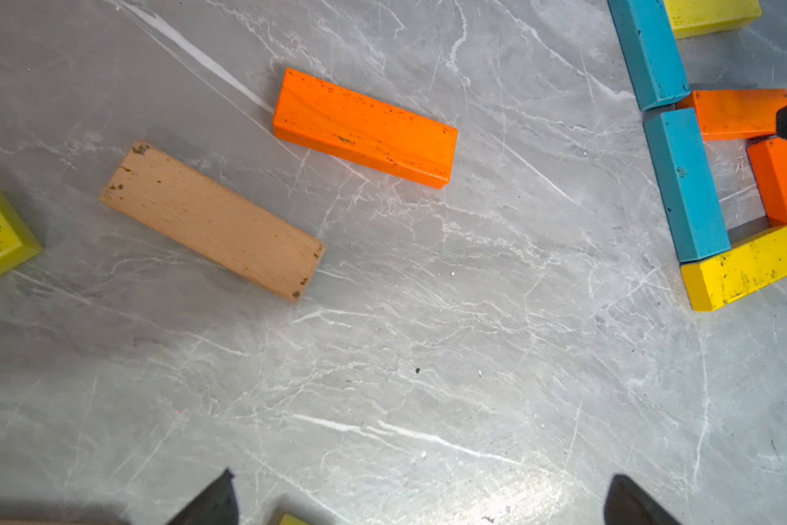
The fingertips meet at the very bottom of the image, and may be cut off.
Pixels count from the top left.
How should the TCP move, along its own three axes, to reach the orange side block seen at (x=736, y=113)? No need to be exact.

8 inches to the right, 2 inches up and 9 inches forward, relative to the hand.

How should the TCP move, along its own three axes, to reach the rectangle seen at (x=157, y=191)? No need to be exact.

4 inches to the left, 2 inches up and 4 inches forward, relative to the hand.

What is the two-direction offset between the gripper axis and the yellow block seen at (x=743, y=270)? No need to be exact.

The alignment correction needed for the yellow block seen at (x=743, y=270) in gripper coordinates is 8 inches to the right and 1 inch down.

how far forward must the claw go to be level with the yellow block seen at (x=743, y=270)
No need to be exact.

7 inches ahead.

